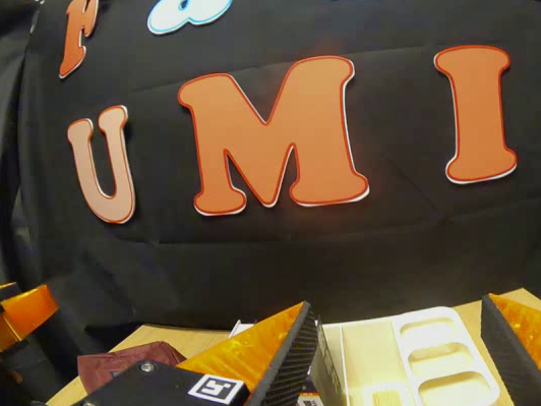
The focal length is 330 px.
A straight line from the spot at pixel (170, 304) to the white bookshelf located at (441, 381) would be sixty-eight centimetres long.
The direct distance between the spot at pixel (141, 163) and the spot at pixel (153, 50) works out to twenty-eight centimetres.
The depth of the white bookshelf located at (441, 381) is thirty-three centimetres.
